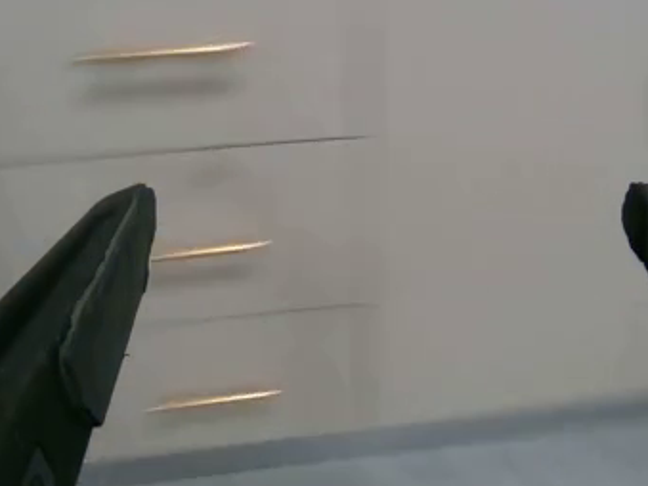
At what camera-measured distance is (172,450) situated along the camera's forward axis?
93.0 cm

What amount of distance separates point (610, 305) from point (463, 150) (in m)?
0.372

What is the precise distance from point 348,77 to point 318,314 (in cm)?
31.6

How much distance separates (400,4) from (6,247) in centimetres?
51.1

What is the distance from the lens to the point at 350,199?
0.738m

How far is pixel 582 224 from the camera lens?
814 mm

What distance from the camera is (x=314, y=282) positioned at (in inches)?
31.29

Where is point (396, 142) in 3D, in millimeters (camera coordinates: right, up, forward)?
(83, 114, 706)

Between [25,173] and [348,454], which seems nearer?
[25,173]

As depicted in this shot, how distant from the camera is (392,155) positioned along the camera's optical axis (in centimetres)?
71.4

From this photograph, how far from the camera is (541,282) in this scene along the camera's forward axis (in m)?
0.858

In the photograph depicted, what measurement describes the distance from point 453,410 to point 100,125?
2.147ft

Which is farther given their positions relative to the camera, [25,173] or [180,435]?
[180,435]

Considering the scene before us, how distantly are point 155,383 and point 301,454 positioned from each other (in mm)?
276

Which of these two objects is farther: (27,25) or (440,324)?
(440,324)

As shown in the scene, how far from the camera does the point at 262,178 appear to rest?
0.710m

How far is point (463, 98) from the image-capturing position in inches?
27.11

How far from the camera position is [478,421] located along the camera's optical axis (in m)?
1.003

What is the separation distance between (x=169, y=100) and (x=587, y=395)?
79.4 cm

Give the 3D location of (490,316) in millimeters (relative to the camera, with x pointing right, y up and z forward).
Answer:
(233, -103, 876)

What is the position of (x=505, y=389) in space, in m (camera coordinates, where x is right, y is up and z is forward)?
(0.281, -0.226, 0.969)
